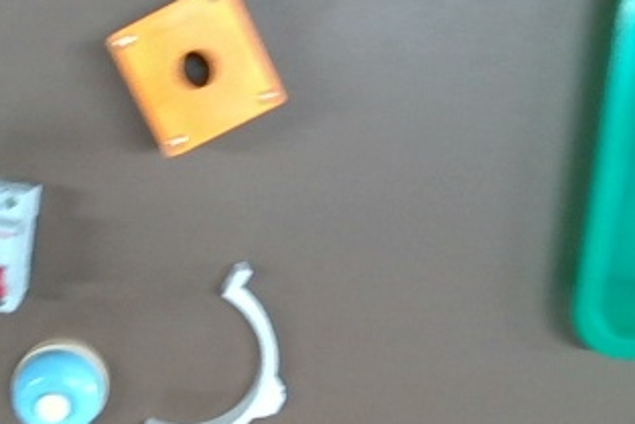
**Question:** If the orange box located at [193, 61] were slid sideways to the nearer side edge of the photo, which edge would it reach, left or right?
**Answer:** left

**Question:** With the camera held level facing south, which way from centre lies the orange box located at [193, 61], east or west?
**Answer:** east

